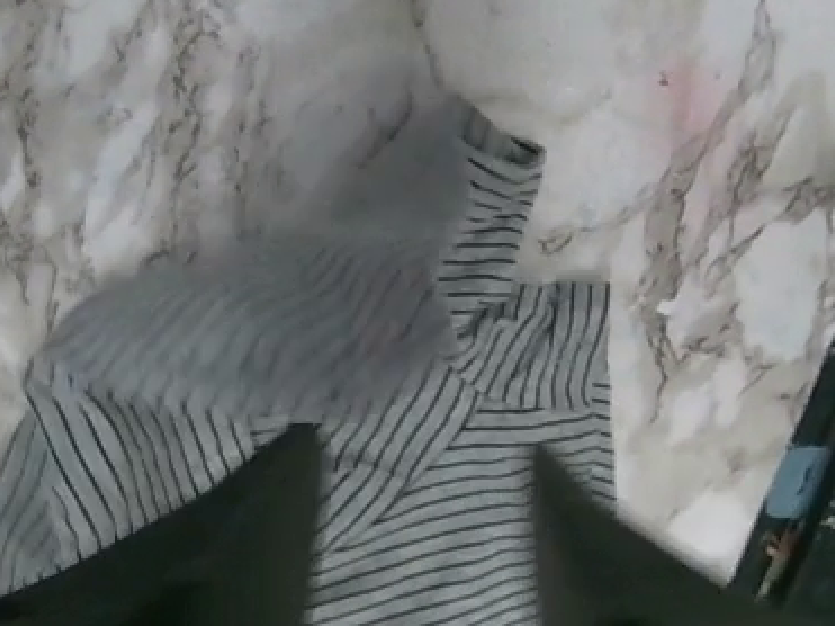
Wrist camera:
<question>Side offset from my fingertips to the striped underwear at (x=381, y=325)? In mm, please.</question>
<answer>Roughly 15mm to the left for the striped underwear at (x=381, y=325).</answer>
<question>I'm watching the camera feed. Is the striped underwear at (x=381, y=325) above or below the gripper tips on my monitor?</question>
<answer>In the 2D image, the striped underwear at (x=381, y=325) is above the gripper tips.</answer>
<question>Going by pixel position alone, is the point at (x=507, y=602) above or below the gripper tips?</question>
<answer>The point at (x=507, y=602) appears below the gripper tips in the shot.</answer>
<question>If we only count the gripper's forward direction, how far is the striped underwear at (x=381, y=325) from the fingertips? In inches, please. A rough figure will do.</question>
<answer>That'd be 5in.</answer>
